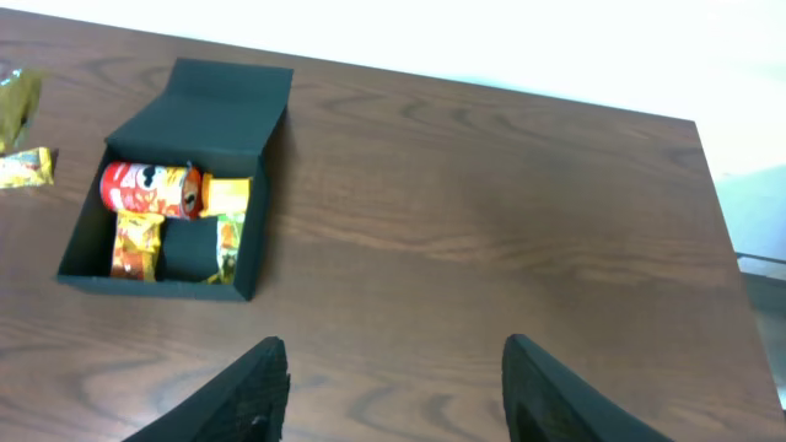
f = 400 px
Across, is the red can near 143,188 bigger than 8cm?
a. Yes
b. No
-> b. No
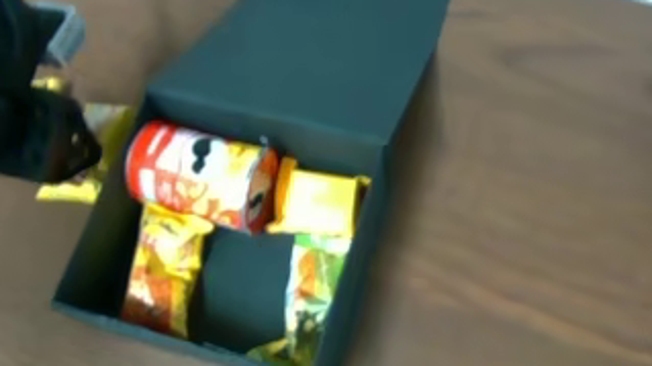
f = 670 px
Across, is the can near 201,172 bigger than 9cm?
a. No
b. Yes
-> a. No
